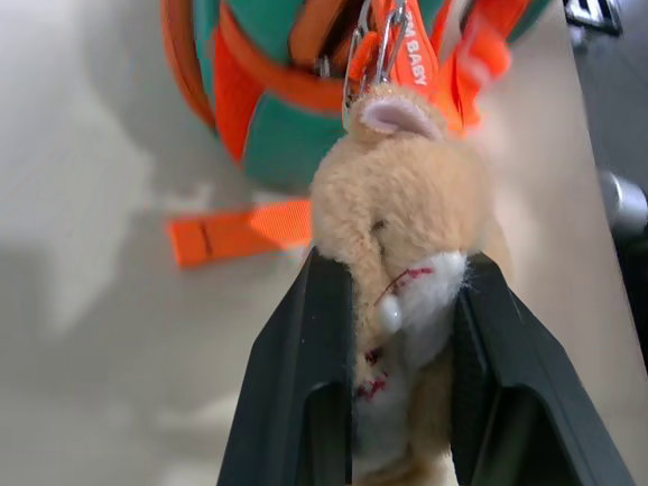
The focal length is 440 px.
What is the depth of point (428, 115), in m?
0.083
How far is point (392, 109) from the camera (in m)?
0.080
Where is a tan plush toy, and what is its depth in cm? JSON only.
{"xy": [395, 237], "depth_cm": 7.2}
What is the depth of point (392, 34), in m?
0.096
